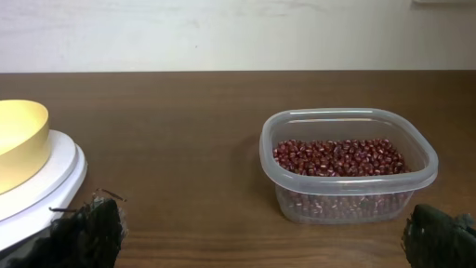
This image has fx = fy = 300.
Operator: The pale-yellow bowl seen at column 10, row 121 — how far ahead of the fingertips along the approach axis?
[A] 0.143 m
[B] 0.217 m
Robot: B
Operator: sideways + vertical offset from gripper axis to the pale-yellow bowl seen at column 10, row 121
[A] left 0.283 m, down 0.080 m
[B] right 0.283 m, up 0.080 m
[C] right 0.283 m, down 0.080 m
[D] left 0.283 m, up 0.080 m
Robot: A
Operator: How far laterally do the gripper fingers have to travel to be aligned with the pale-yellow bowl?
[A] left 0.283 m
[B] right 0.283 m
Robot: A
